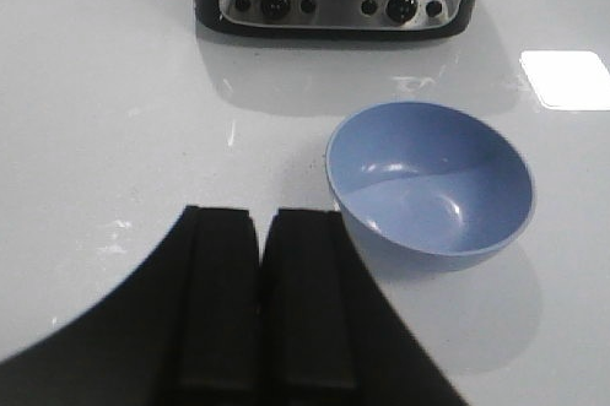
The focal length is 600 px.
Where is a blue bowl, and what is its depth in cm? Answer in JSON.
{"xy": [425, 179], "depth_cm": 45.2}
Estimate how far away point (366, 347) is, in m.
0.077
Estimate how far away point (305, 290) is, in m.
0.089
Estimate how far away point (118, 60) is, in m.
0.555
